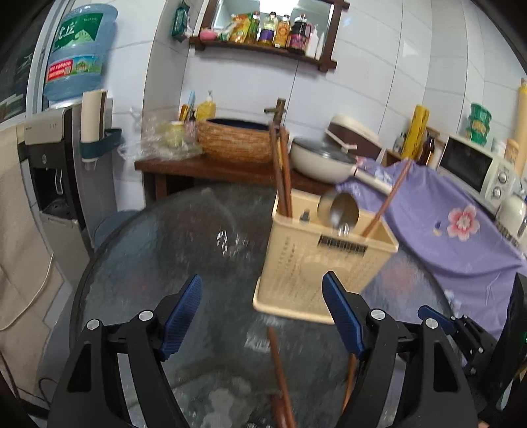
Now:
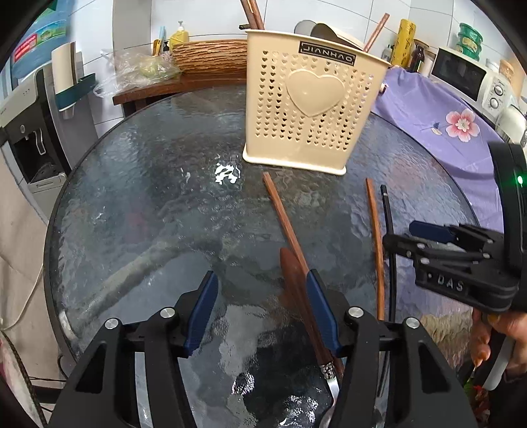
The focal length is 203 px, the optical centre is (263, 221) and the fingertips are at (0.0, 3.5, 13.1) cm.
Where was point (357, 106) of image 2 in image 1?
[361, 276]
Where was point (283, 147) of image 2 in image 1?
[288, 302]
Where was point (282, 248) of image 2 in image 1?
[275, 395]
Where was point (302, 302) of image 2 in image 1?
out of view
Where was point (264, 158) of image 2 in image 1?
[270, 306]
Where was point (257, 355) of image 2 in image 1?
out of view
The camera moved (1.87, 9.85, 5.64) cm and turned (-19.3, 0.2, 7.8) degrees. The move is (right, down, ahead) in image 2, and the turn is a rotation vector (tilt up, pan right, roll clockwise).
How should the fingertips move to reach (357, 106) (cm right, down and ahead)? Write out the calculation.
Match in image 1: (361, 276)
Lens distortion: too large to triangulate
Depth by eye ≈ 16.6 cm
Right of the camera ≈ 9.6 cm
Down from the camera ≈ -11.8 cm
From the fingertips = (right, down, depth) − fingertips = (9.6, -11.8, 16.6) − (0.0, 3.5, 13.1) = (9.6, -15.3, 3.5) cm
Would the fingertips close on that exact spot? no
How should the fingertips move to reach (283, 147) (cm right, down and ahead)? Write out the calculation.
Match in image 1: (288, 302)
Lens distortion: too large to triangulate
Depth by eye ≈ 22.1 cm
Right of the camera ≈ 2.3 cm
Down from the camera ≈ -8.4 cm
From the fingertips = (right, down, depth) − fingertips = (2.3, -8.4, 22.1) − (0.0, 3.5, 13.1) = (2.3, -11.9, 9.0) cm
Would the fingertips close on that exact spot? no
